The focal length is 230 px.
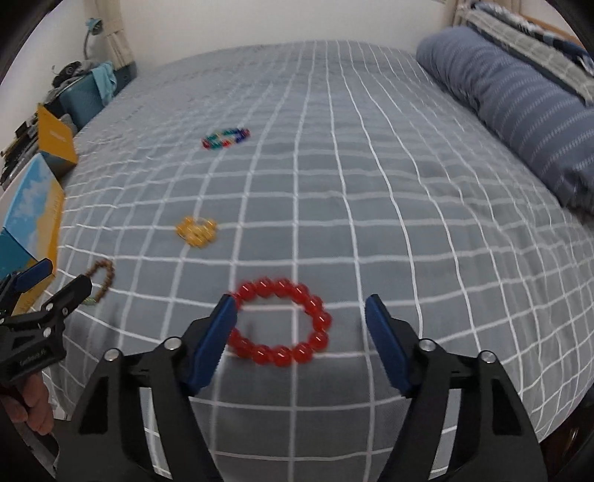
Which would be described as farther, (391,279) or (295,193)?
(295,193)

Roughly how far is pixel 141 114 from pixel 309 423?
785 mm

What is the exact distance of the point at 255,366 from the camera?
12.9cm

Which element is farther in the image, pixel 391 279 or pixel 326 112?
pixel 326 112

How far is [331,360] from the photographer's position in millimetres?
132

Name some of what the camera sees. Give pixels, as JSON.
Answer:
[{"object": "blue striped rolled quilt", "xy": [520, 100]}, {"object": "multicolour bracelet", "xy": [225, 138]}, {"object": "red bracelet", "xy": [281, 322]}, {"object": "yellow bracelet", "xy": [197, 231]}]

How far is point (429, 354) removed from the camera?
6.5 centimetres

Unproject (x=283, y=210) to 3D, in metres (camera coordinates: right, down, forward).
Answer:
(-0.018, -0.028, 0.206)

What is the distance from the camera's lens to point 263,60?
660 millimetres

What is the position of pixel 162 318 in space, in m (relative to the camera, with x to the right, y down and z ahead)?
(-0.110, 0.060, 0.146)

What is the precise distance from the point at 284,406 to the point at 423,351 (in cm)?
9.3

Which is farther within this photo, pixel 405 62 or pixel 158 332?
pixel 405 62

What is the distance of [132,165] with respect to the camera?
0.279 metres

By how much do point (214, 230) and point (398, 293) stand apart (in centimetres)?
16.3

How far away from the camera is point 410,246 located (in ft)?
0.598

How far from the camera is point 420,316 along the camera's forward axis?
15.0 cm

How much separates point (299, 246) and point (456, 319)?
0.471 feet

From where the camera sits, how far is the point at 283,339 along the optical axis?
144mm
